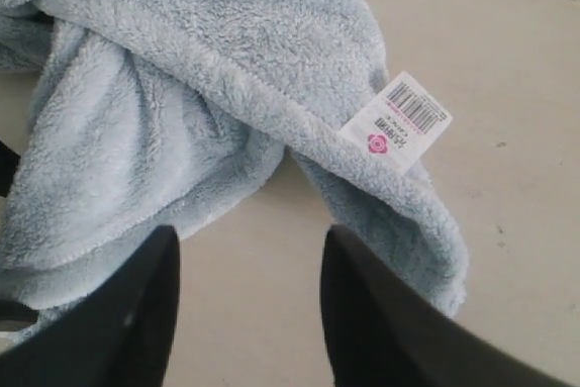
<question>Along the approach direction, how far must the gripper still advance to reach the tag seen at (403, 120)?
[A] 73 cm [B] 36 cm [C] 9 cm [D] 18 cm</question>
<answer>[C] 9 cm</answer>
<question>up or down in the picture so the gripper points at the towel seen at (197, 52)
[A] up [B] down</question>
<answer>[A] up</answer>
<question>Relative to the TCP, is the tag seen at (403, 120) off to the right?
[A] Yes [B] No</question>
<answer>[A] Yes</answer>
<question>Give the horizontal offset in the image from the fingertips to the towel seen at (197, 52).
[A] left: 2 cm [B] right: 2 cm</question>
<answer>[A] left: 2 cm</answer>
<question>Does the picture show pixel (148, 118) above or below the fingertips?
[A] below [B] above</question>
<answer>[B] above</answer>
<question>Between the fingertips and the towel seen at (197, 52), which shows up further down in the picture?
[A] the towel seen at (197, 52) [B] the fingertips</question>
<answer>[B] the fingertips</answer>
